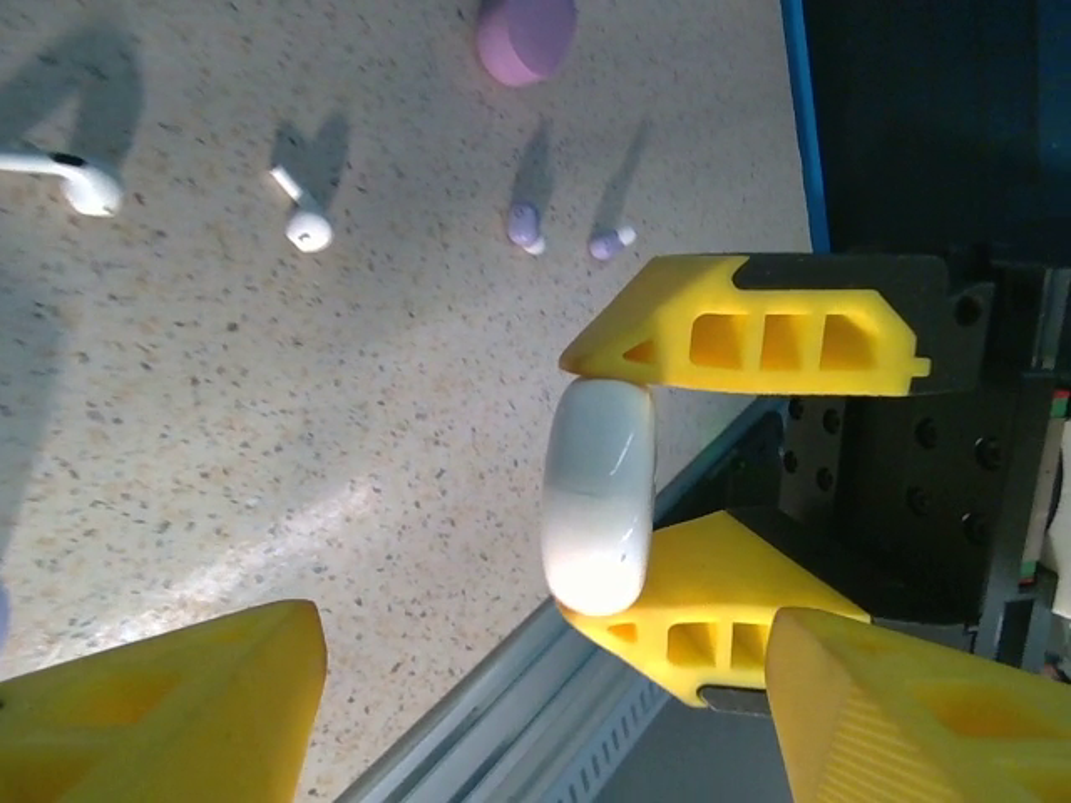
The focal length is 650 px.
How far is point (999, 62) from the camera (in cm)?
53.5
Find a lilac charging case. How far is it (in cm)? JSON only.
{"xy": [526, 34], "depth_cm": 29.4}
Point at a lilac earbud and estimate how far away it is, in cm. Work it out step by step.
Position in the image: (522, 226)
Opposite edges: (526, 203), (526, 251)
Apparent size = 251 − 203 = 48 px
Physical size ≈ 2.3 cm
Distance from the camera = focal length × physical size ÷ apparent size = 650 × 2.3 ÷ 48 = 31.1 cm
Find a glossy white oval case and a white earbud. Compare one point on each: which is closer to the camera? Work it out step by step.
Glossy white oval case: at (599, 452), depth ≈ 11.5 cm
White earbud: at (310, 233), depth ≈ 23.7 cm
Depths: 11.5 < 23.7
Closer to the camera: glossy white oval case
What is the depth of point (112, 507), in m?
0.20
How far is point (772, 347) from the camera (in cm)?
12.4
